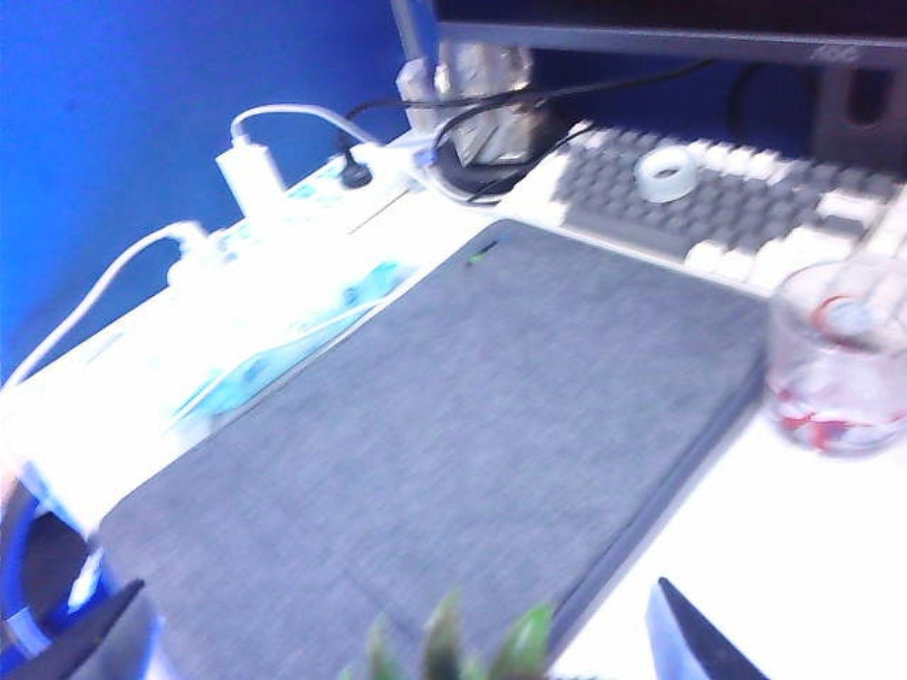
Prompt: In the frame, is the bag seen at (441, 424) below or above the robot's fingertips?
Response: above

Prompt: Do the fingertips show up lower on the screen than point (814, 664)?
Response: no

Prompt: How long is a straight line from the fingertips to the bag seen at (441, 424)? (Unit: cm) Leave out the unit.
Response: 33.1

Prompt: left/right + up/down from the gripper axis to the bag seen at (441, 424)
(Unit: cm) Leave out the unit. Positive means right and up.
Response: -1.0, -19.0

